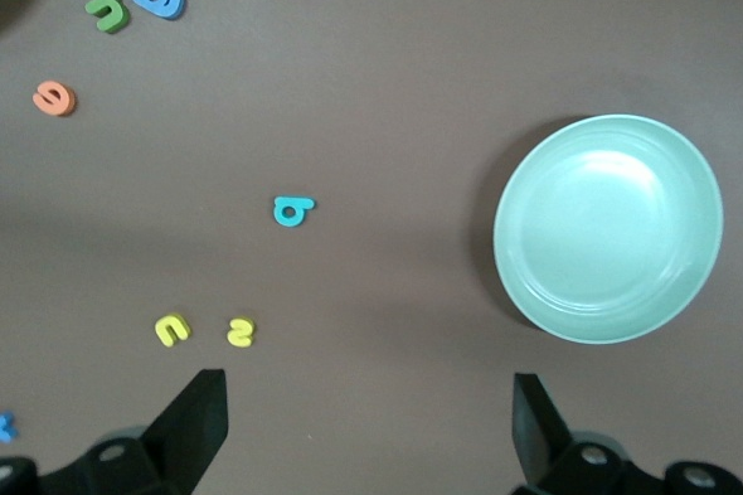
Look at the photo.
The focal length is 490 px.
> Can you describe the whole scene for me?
A light green plate sits on the right side of a plain grey-brown surface. Small colourful letter-shaped pieces in blue, green, orange and yellow are scattered over the left and middle. Two black gripper fingers reach in from the bottom edge.
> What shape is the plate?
The plate is round.
> image from the wrist: is it up or down to get on the green plate at 608,227
Answer in a sentence.
Go up.
> Is the target, the green plate at 608,227, left or right of where the fingers are? Tell me briefly.
Hmm, right.
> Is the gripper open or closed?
The gripper is open, with a wide gap between its two fingers.
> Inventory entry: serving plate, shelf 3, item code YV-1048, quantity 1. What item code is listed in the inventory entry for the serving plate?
The item code listed is YV-1048.
